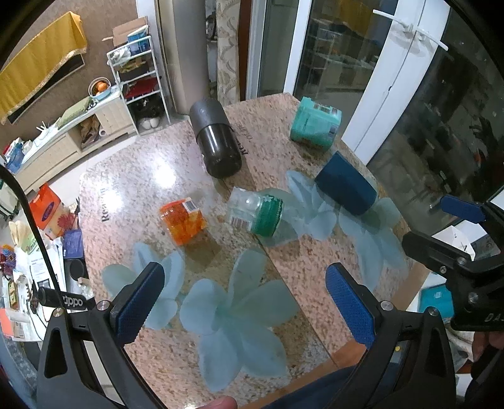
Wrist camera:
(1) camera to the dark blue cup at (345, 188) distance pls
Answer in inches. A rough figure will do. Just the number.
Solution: 12
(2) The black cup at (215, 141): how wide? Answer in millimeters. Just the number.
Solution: 70
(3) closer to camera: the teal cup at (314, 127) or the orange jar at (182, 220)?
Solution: orange jar
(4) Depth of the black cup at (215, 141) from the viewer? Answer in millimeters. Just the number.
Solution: 317
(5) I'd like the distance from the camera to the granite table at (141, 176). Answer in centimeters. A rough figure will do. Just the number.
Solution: 36
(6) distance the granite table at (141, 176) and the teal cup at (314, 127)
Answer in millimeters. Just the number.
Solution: 368
